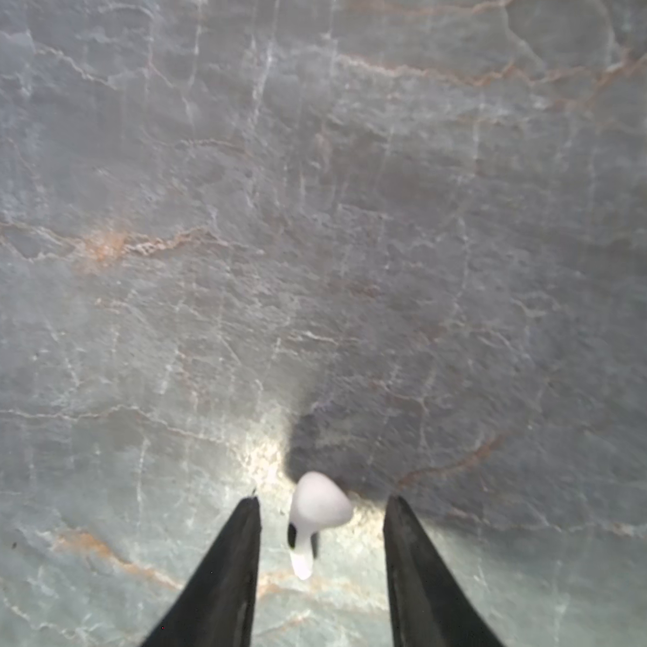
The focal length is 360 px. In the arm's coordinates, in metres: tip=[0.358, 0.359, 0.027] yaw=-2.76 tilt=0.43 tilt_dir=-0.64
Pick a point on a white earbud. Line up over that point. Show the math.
White earbud: pixel (319, 507)
Going straight down, the gripper lands at: (318, 514)
Error right in the picture ≈ 0.001 m
Error up in the picture ≈ 0.002 m
Picture right, in the arm's axes = (cos(yaw), sin(yaw)) = (cos(-2.76), sin(-2.76)) = (-0.928, -0.372)
Picture up, in the arm's axes = (-sin(yaw), cos(yaw)) = (0.372, -0.928)
Move = error right * picture right + error up * picture up = 0.001 * (-0.928, -0.372) + 0.002 * (0.372, -0.928) = (0.000, -0.002) m
New position = tip + move = (0.358, 0.359) + (0.000, -0.002) = (0.358, 0.357) m
Distance to move = sqrt(0.000^2 + (-0.002)^2) = 0.002 m
Lined up before the move (within 0.02 m)? 0.002 < 0.02, so yes
